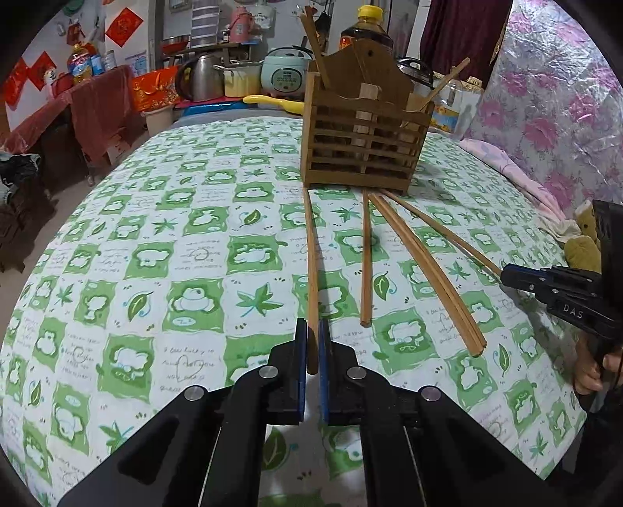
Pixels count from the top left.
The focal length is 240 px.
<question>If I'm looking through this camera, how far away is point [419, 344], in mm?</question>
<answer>150 mm</answer>
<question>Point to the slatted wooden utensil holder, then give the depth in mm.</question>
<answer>[366, 136], 236 mm</answer>
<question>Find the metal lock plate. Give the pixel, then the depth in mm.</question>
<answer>not visible</answer>
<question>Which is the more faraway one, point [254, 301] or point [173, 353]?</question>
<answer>point [254, 301]</answer>
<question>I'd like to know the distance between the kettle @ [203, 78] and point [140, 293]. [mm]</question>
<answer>995 mm</answer>
